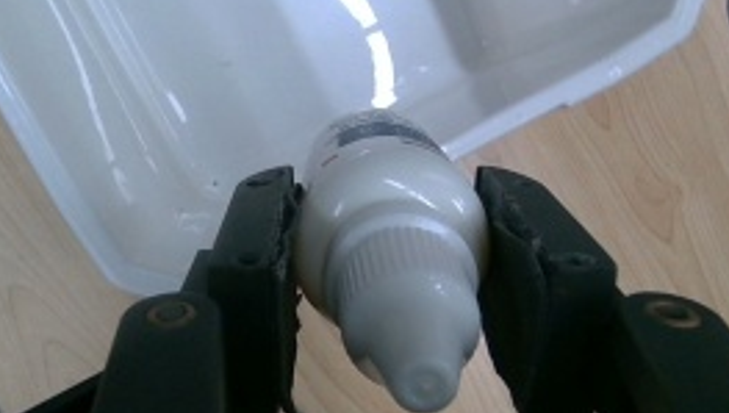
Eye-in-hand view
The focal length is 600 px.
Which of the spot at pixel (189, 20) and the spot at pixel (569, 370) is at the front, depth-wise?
spot at pixel (569, 370)
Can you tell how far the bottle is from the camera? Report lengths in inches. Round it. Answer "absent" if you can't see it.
3
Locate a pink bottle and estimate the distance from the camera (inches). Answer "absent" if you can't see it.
absent
